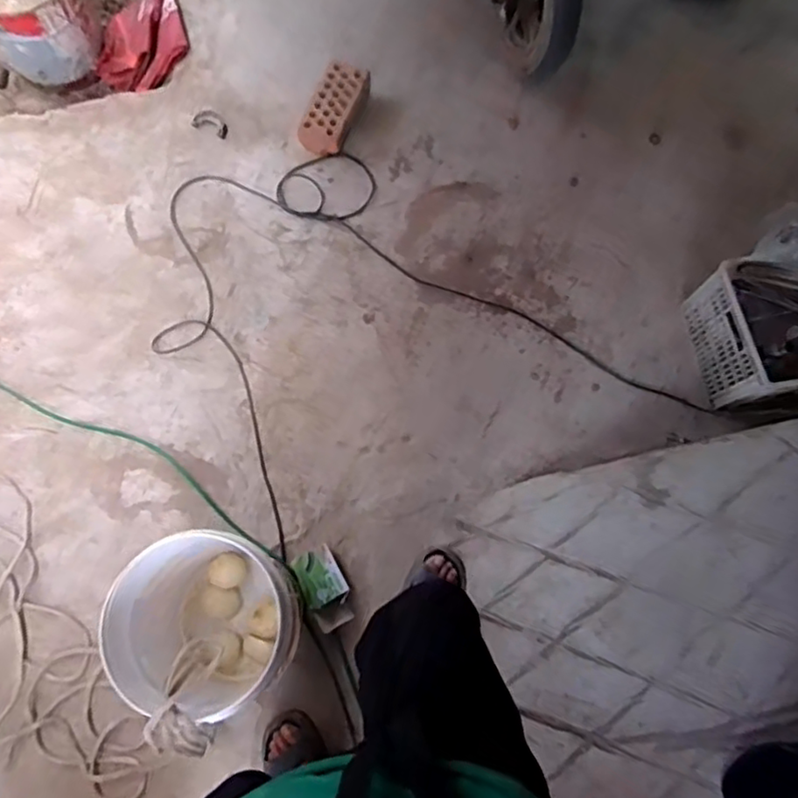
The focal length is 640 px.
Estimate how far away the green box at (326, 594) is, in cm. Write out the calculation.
Opposite edges: (307, 551), (341, 626)
True size ≈ 17.4 cm
Size in the image = √((341 − 307)² + (626 − 551)²) = 82 px
Distance = focal length × true size ÷ size in the image = 640 × 17.4 ÷ 82 = 135.8 cm
